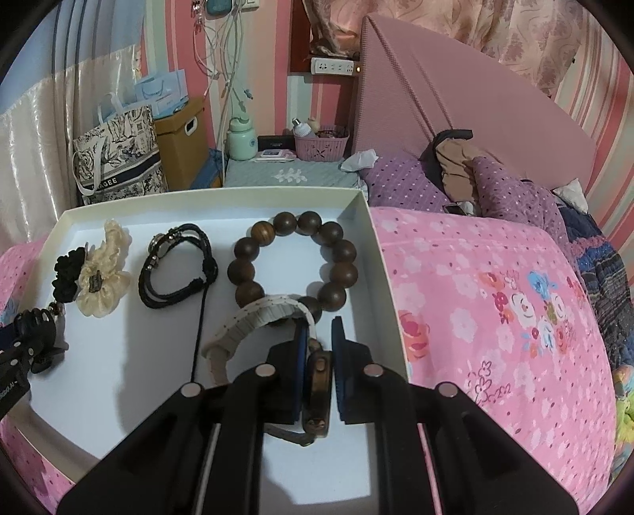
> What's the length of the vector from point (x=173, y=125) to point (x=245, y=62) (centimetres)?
about 34.4 centimetres
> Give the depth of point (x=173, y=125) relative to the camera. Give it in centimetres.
about 51.5 centimetres
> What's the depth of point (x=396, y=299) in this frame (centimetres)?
about 16.7 centimetres
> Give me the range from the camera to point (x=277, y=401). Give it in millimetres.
about 64 millimetres
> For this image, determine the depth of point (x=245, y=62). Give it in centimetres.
about 59.8 centimetres
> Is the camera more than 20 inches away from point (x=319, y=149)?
yes
